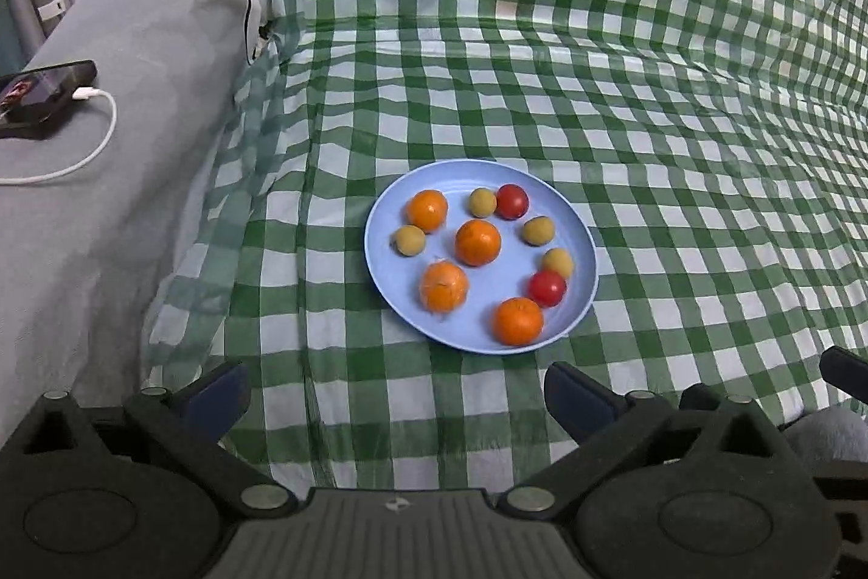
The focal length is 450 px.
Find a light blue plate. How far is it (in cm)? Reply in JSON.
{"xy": [502, 279], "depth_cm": 36.6}
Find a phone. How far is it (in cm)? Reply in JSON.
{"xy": [25, 103], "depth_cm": 23.1}
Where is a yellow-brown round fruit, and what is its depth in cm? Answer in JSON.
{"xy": [539, 229], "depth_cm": 37.6}
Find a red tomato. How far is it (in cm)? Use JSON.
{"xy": [512, 199], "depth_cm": 39.5}
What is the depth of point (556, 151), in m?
0.47
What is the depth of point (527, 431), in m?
0.29
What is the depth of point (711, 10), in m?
0.55
